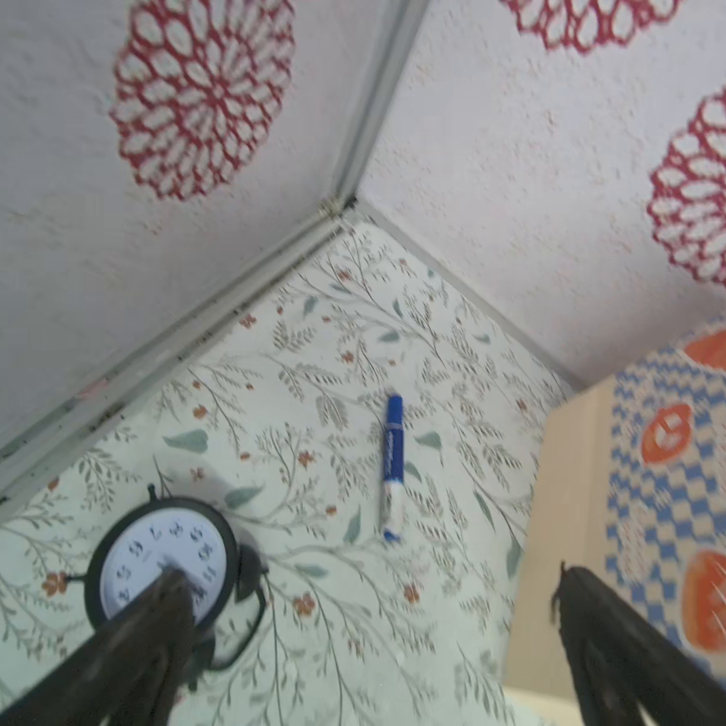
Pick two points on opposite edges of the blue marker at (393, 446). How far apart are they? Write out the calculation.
True size ≈ 12.9 cm
Edge pixels: (393, 395), (393, 541)
Size in the image = 541 - 395 = 146 px
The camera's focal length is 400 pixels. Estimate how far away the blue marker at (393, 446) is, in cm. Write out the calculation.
Depth = focal length · true size / size in the image = 400 · 12.9 / 146 = 35.3 cm
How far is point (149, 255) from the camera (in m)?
0.349
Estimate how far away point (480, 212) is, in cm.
52.0
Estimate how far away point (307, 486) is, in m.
0.348
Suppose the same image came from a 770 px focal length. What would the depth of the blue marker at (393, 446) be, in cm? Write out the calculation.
Depth = focal length · true size / size in the image = 770 · 12.9 / 146 = 68.0 cm
